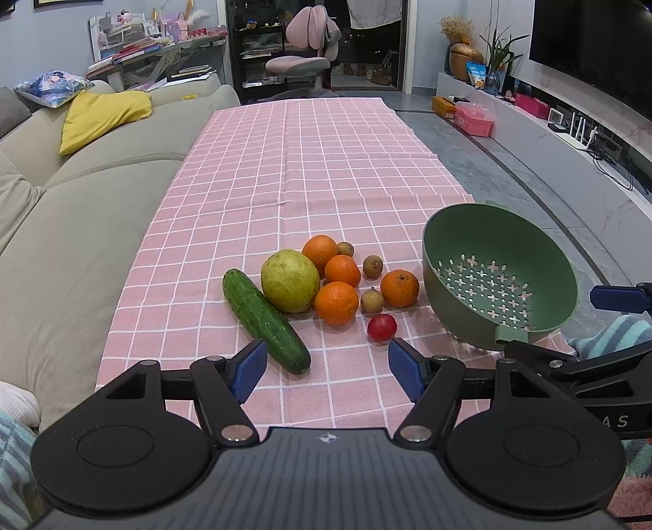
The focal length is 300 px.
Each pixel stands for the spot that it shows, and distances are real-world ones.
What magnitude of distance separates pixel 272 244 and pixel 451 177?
384 millimetres

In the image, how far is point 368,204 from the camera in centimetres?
48.6

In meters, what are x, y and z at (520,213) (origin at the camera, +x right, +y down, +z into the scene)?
(0.880, -0.263, 1.175)

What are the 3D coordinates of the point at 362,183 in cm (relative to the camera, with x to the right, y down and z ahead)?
(6.4, -15.8, 53.4)

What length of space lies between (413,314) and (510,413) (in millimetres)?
281

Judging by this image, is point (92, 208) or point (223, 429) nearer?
point (223, 429)

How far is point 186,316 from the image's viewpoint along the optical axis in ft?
1.098

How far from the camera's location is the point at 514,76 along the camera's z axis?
5.296 ft

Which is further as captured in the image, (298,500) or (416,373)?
(416,373)

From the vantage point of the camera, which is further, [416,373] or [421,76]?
[421,76]

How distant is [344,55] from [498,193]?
2976 mm

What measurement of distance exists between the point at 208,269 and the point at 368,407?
0.268m

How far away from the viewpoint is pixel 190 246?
42.2 cm

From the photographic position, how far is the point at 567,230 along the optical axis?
1102 mm

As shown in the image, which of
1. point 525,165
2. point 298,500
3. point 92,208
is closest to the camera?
point 298,500

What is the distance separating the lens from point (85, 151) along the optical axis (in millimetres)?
788

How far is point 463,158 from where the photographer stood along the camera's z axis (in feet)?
5.087

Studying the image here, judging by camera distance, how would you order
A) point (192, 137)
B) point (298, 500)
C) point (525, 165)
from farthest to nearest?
1. point (525, 165)
2. point (192, 137)
3. point (298, 500)

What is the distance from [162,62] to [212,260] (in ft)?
5.790

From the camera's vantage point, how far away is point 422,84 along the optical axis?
253.8cm

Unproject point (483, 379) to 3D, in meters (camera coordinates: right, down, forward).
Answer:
(0.051, 0.035, 0.085)

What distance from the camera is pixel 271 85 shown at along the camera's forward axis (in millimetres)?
2316

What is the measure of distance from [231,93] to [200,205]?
1234mm
